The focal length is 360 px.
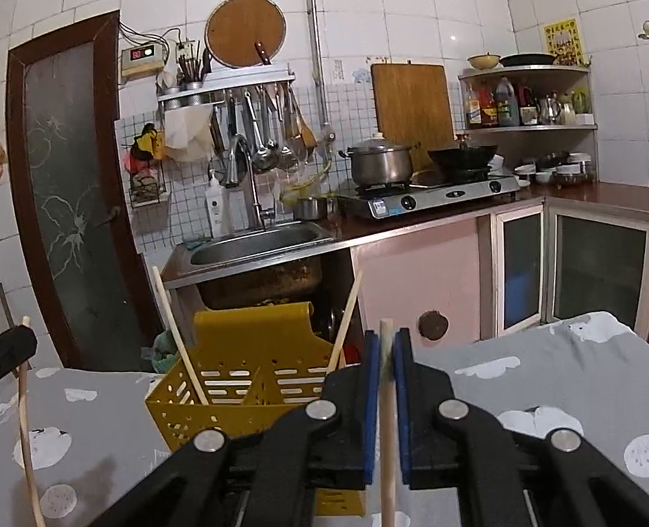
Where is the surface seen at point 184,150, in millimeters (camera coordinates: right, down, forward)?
(-568, -433, 1323)

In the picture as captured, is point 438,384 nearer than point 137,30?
Yes

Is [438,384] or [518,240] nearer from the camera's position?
[438,384]

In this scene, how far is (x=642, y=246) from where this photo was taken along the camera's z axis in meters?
0.92

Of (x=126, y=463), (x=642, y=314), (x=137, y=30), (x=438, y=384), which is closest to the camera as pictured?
(x=438, y=384)

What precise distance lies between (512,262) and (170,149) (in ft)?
4.86

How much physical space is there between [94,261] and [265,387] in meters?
1.56

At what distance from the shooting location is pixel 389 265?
125.9 cm

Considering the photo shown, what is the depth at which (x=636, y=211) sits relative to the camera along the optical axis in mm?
916

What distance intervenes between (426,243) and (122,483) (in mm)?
1199

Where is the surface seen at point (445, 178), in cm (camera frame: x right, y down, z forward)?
(52.0, -37.0, 149.1)

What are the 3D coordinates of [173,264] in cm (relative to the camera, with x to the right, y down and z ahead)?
(-53.3, 0.8, 119.7)

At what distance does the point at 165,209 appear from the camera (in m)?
1.49

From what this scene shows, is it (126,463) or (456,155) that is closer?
(126,463)

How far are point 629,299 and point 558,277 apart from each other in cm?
39.1

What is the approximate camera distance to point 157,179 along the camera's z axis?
131.9 centimetres

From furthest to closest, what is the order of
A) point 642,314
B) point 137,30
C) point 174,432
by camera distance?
point 137,30, point 642,314, point 174,432

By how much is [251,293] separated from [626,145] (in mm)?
1885

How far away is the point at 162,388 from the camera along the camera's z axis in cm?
26.8

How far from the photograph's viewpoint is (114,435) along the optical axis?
0.38m

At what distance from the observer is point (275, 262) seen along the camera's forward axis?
1.07 metres

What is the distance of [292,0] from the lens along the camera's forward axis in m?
1.40

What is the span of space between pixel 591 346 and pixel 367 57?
165.5 centimetres
